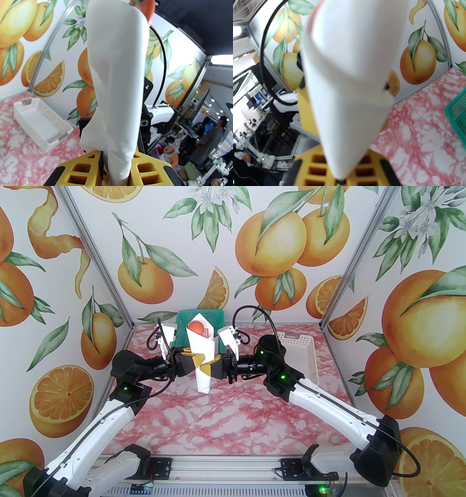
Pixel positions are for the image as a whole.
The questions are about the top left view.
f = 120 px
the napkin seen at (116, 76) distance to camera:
54 mm
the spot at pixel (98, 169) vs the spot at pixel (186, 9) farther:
the spot at pixel (186, 9)
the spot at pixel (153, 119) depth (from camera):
329 mm
